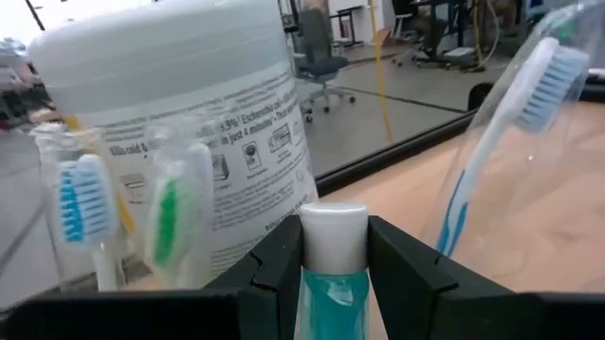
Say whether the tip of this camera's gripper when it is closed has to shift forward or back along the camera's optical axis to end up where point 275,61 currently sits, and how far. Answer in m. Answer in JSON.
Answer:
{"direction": "forward", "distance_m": 0.018}

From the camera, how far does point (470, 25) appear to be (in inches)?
160.57

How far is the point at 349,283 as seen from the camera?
0.301ft

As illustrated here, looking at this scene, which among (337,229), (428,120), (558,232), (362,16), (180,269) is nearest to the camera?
(337,229)

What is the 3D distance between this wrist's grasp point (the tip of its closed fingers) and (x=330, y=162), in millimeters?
2269

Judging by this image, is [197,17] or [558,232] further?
[558,232]

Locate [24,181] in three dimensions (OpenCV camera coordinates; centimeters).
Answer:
(-319.7, 10.0, 345.0)

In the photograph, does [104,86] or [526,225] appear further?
[526,225]

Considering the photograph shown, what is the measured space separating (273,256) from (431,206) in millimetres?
280

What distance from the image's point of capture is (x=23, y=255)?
80.59 inches

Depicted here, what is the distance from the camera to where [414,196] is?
1.109 feet

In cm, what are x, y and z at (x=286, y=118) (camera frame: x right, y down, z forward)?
(-0.8, -2.4, 13.5)

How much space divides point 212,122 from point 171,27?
3.3 cm

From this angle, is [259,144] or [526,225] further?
[526,225]

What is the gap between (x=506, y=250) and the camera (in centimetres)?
24.7

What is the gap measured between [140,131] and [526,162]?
0.398 metres

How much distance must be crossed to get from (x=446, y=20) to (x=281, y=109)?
194.82 inches

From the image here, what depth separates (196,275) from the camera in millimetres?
120

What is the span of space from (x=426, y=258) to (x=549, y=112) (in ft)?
0.271

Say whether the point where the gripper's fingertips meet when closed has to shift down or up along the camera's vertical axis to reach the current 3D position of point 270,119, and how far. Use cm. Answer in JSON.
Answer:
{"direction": "up", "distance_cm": 4.1}

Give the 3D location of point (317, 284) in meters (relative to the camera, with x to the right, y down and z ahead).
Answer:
(0.004, 0.034, 0.093)

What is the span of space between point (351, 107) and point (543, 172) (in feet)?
10.568

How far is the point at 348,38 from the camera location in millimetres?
5811

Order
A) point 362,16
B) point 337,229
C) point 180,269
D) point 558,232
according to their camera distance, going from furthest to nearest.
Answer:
1. point 362,16
2. point 558,232
3. point 180,269
4. point 337,229

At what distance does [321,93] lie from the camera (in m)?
3.774

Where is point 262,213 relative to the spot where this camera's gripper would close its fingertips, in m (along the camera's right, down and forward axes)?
(-0.029, -0.001, 0.024)

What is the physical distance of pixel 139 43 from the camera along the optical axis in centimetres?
9.7
